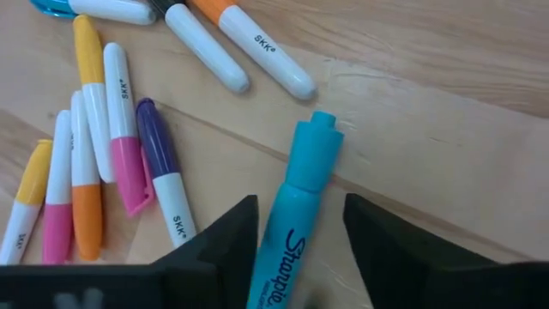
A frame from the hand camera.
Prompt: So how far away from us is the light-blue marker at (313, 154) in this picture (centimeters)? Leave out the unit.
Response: 9.0

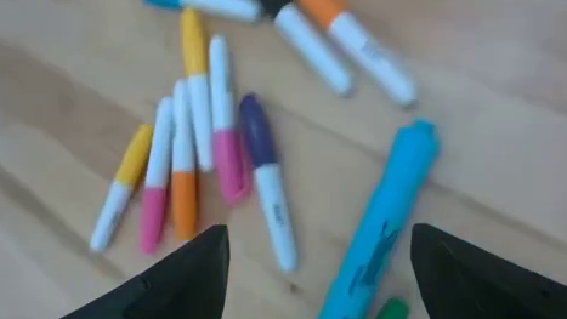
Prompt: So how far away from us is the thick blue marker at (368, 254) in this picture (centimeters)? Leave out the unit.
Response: 16.1

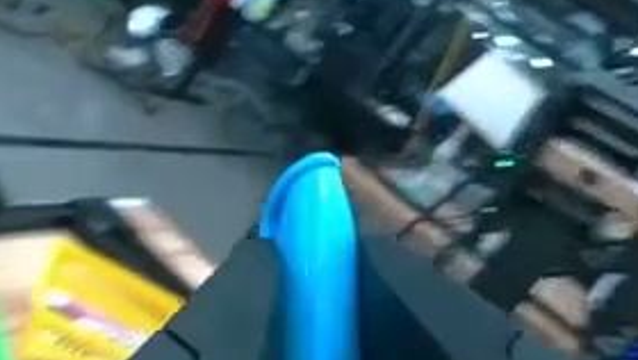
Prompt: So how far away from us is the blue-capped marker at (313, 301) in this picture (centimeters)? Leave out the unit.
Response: 9.8

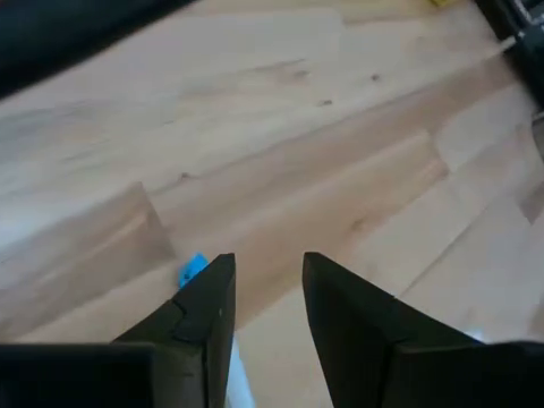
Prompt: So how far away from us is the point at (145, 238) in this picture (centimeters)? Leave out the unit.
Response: 16.3

